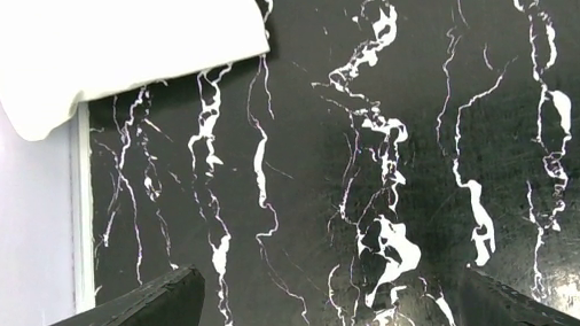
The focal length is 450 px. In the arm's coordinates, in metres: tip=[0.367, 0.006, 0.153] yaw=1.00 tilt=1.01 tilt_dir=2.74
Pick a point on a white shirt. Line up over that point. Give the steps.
White shirt: at (116, 21)
Where the gripper would land: (391, 276)
Gap right in the image ≈ -0.190 m
Gap up in the image ≈ 0.179 m
Image right, in the arm's axes = (cos(yaw), sin(yaw)) = (cos(1.00), sin(1.00)) = (0.540, 0.841)
Image up, in the arm's axes = (-sin(yaw), cos(yaw)) = (-0.841, 0.540)
Move = gap right × image right + gap up × image up = -0.190 × (0.540, 0.841) + 0.179 × (-0.841, 0.540) = (-0.253, -0.063) m
Goal = tip + move = (0.367, 0.006) + (-0.253, -0.063) = (0.114, -0.057) m
Length of the move = √((-0.253)² + (-0.063)²) = 0.261 m
Lined up already (within 0.02 m)? 0.261 ≥ 0.02, so no
